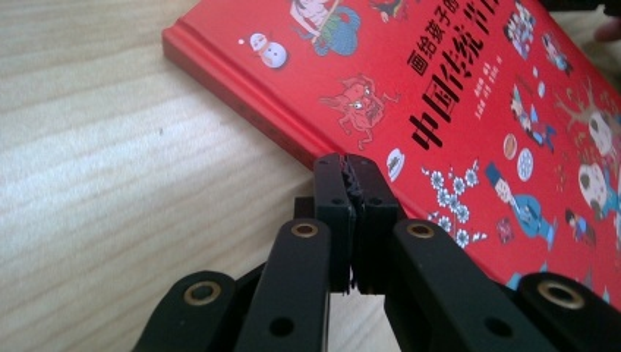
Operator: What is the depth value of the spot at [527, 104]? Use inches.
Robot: 6.4 inches
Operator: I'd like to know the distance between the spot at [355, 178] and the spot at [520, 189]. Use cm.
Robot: 9.8 centimetres
